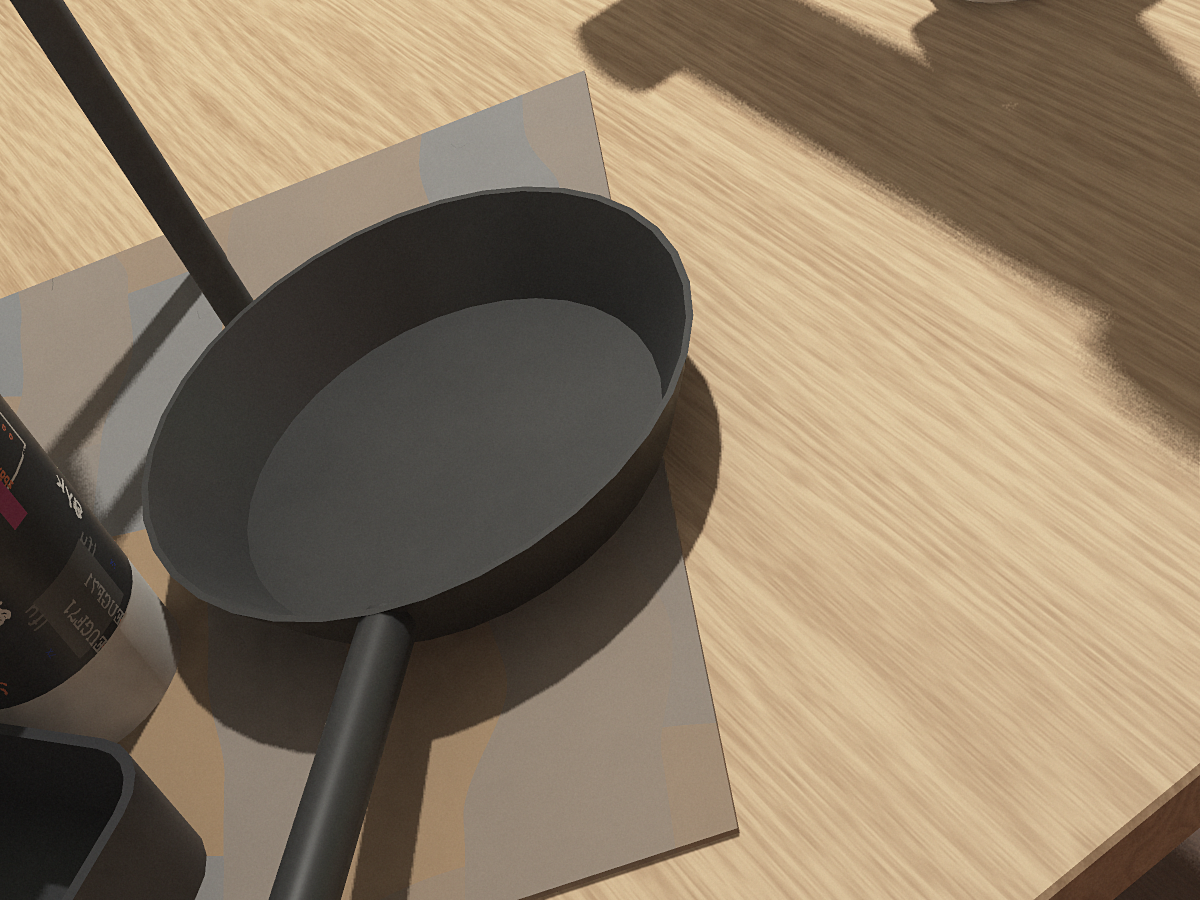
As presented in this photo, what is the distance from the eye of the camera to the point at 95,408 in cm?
98.9

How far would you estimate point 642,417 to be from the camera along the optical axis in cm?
83.8

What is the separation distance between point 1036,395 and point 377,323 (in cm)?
30.7

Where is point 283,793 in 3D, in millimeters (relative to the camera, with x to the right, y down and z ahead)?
(-117, 127, 772)

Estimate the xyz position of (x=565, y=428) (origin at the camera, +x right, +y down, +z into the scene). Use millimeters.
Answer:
(-14, -9, 850)

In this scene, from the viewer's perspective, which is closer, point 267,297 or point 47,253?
point 267,297

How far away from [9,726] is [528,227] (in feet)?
1.001

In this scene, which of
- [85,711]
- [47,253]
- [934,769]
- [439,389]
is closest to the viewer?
[934,769]

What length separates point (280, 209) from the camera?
1052mm

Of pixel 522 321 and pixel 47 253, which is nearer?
pixel 522 321

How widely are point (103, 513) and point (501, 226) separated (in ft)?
0.716

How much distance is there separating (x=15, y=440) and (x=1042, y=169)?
42.4cm

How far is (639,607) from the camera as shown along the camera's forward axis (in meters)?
0.771

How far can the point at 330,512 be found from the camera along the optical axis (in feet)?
2.844

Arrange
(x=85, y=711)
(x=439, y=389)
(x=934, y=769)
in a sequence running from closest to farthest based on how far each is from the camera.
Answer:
(x=934, y=769), (x=85, y=711), (x=439, y=389)

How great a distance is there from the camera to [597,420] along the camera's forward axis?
0.846 meters

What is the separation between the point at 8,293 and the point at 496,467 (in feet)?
1.233

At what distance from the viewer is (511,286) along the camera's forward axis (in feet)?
3.022

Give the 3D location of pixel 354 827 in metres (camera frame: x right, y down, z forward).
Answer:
(-0.079, 0.122, 0.675)

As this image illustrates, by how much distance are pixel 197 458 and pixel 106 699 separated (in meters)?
0.120

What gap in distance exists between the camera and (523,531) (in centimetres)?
81.7

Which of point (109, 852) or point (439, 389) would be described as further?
point (439, 389)

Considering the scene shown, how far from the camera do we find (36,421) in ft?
3.279
